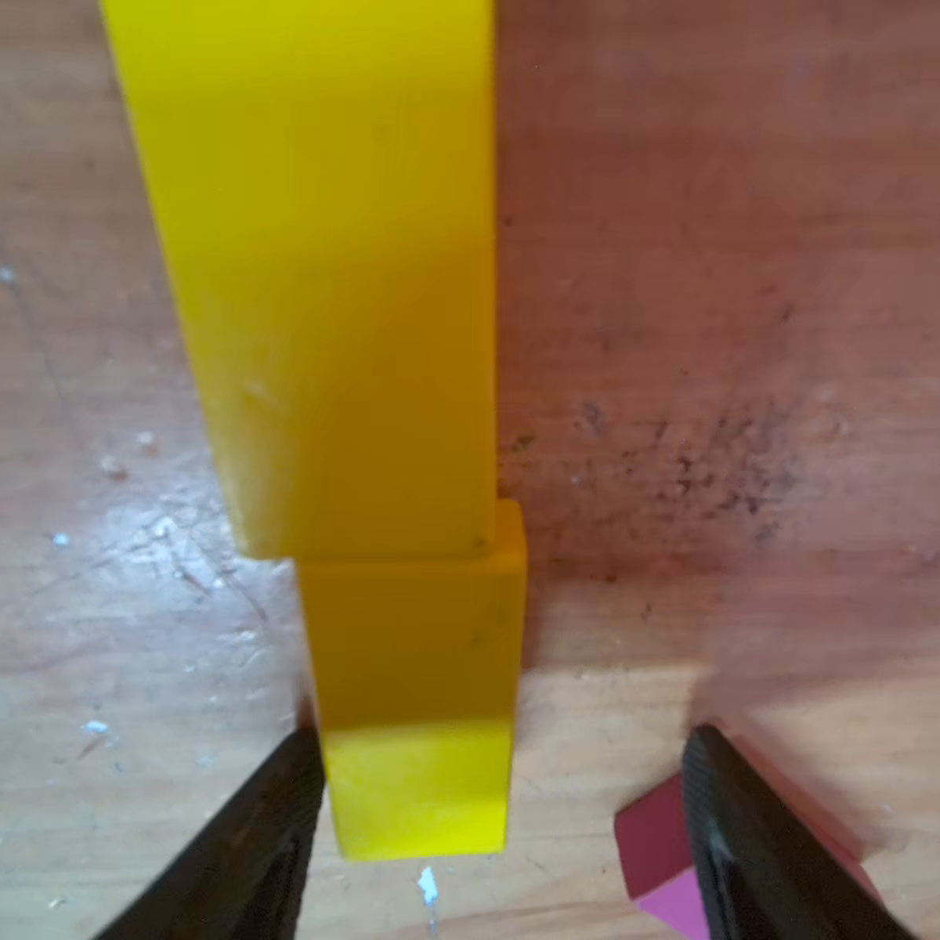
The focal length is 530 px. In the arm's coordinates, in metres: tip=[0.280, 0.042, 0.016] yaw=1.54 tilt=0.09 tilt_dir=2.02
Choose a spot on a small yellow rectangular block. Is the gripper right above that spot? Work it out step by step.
Small yellow rectangular block: at (413, 641)
Where the gripper would land: (509, 760)
Gap right in the picture ≈ -0.014 m
Gap up in the picture ≈ 0.037 m
Picture right, in the arm's axes = (cos(yaw), sin(yaw)) = (cos(1.54), sin(1.54)) = (0.031, 1.000)
Picture up, in the arm's axes = (-sin(yaw), cos(yaw)) = (-1.000, 0.031)
Move = gap right · picture right + gap up · picture up = -0.014 · (0.031, 1.000) + 0.037 · (-1.000, 0.031) = (-0.037, -0.013) m
Goal = tip + move = (0.280, 0.042) + (-0.037, -0.013) = (0.243, 0.029) m
Distance to move = √((-0.037)² + (-0.013)²) = 0.039 m
Lined up (within 0.02 m)? 0.039 ≥ 0.02, so no
